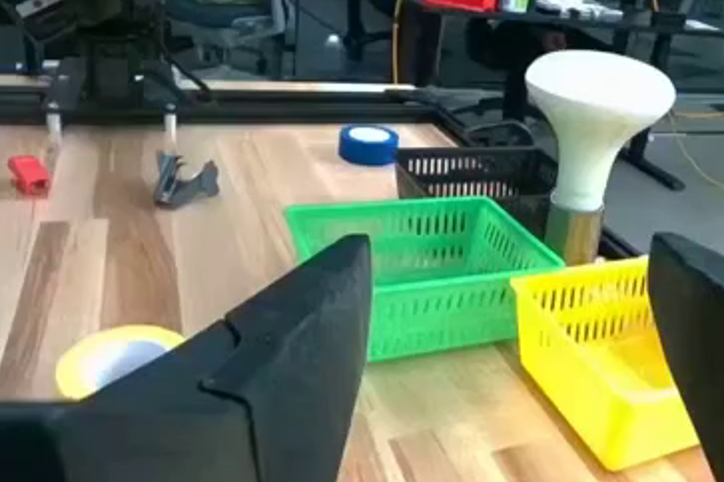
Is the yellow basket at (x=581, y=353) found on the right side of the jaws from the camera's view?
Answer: yep
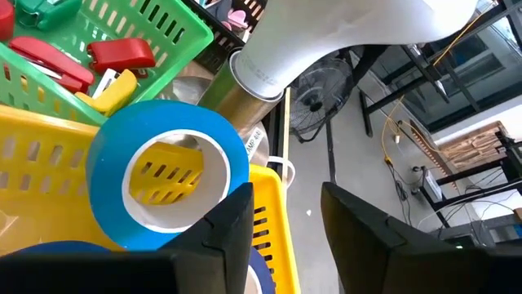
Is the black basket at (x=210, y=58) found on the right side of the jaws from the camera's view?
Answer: nope
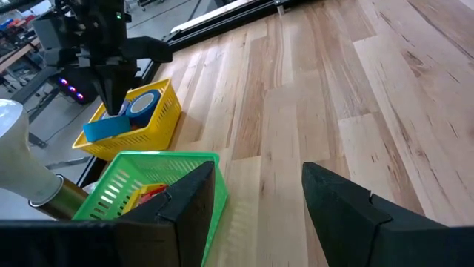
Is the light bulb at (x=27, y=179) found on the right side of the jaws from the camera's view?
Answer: nope
